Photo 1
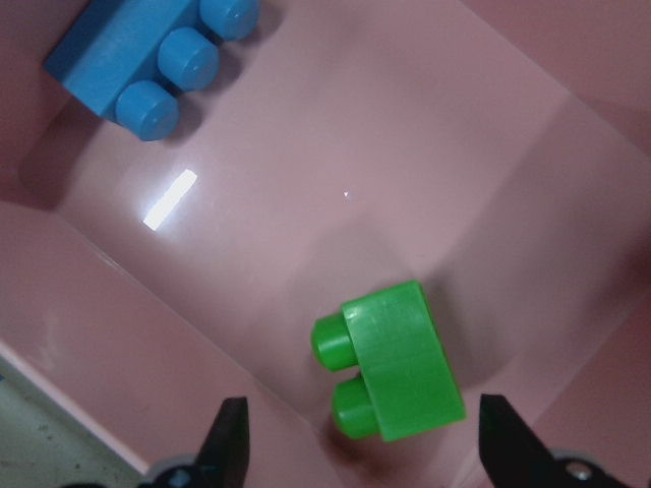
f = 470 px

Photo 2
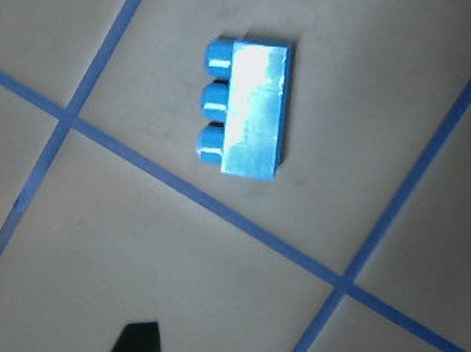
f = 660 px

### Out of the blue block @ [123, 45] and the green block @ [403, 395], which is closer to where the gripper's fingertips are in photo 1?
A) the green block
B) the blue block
A

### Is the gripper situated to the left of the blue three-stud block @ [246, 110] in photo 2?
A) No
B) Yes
A

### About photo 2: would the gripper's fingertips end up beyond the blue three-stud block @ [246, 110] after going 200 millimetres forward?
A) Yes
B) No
B

